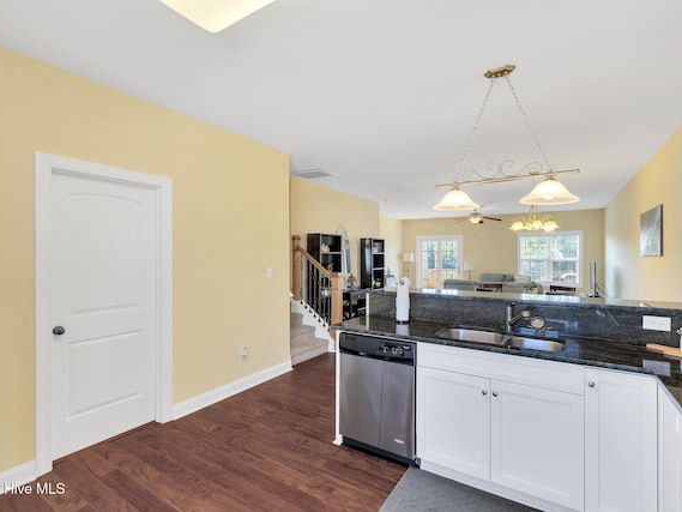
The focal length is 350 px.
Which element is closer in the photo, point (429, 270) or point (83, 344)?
point (83, 344)

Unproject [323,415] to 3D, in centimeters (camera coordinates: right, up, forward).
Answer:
(-16, -140, 311)

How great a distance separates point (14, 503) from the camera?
79.7 inches

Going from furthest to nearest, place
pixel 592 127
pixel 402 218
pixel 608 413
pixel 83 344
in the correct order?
pixel 402 218
pixel 592 127
pixel 83 344
pixel 608 413

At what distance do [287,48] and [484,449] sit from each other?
103 inches

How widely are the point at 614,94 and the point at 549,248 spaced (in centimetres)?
809

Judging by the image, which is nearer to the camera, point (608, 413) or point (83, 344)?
point (608, 413)

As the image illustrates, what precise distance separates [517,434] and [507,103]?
2.41 meters

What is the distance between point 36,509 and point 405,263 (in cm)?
1032

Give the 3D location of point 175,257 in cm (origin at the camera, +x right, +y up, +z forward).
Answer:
(-143, -1, 306)

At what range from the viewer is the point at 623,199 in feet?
20.3

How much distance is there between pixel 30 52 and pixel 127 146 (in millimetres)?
739

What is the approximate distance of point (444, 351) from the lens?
219 cm

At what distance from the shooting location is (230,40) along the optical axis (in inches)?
79.3

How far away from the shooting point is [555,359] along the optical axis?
6.08ft

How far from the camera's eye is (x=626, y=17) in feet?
5.93

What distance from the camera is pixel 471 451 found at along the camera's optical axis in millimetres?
2114

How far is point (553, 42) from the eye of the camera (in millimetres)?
2020

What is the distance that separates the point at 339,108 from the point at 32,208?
2.27m

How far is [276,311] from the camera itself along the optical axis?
4.12m

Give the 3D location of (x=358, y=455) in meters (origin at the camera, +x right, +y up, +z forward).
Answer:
(0.13, -1.41, 2.51)

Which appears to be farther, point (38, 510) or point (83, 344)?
point (83, 344)

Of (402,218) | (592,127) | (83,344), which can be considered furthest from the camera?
(402,218)
